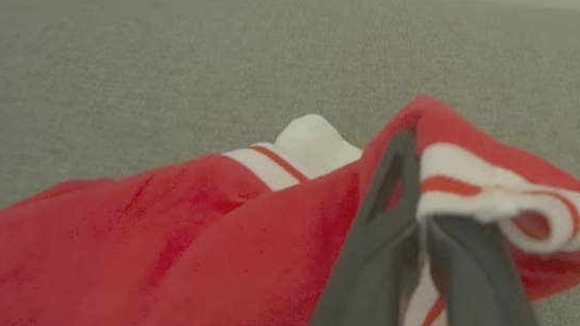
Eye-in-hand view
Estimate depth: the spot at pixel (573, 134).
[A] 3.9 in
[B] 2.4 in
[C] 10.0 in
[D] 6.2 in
[C]

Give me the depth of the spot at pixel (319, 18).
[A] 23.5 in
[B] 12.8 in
[B]

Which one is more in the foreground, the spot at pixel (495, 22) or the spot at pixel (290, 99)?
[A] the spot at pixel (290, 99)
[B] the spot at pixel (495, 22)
[A]

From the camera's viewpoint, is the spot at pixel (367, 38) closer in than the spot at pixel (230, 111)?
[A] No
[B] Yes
[A]

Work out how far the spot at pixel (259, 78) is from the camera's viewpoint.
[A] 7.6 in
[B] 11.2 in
[B]

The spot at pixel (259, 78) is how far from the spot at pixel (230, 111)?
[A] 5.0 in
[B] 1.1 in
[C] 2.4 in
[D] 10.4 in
[B]

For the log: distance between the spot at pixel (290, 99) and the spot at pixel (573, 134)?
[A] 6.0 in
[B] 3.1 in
[A]

